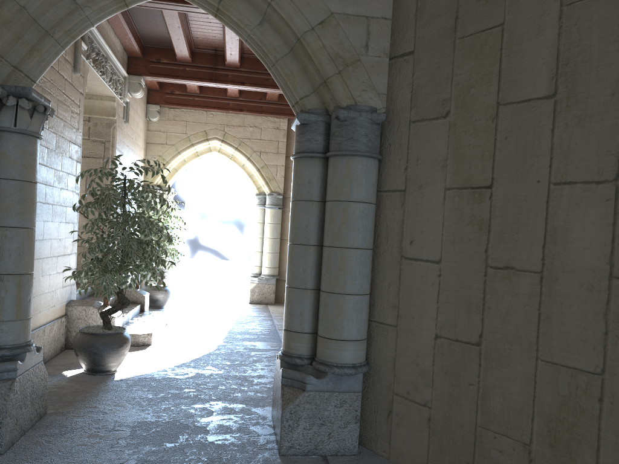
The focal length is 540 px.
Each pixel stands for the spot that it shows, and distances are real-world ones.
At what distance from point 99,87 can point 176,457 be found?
439 cm

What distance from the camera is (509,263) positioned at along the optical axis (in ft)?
7.16

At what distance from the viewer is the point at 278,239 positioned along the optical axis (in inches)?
334

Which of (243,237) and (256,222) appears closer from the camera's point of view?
(256,222)

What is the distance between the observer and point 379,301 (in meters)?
2.78

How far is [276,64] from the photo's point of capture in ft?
9.11

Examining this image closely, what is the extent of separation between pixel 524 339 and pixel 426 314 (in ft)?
1.67

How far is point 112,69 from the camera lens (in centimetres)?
566

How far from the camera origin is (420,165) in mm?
2584

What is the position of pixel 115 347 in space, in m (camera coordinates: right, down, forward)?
(-1.40, 0.65, 3.85)

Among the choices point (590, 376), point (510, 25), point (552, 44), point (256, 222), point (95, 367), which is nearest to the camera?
point (590, 376)

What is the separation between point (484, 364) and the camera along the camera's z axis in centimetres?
226

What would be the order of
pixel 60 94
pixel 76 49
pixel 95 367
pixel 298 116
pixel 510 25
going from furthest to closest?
pixel 76 49 → pixel 60 94 → pixel 95 367 → pixel 298 116 → pixel 510 25

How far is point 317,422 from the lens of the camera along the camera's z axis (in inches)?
106

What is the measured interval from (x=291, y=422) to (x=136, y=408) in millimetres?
1120

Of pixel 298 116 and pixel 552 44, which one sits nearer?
pixel 552 44

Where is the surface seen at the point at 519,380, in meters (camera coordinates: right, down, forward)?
(0.84, 0.49, 2.13)

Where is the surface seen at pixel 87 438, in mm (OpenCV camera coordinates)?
(-1131, 929, 2733)

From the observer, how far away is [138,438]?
2782 millimetres

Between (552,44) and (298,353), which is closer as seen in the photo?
(552,44)

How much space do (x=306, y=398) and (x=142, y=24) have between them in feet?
16.1

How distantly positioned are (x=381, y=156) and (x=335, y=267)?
2.03ft

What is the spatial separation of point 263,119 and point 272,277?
2.46m
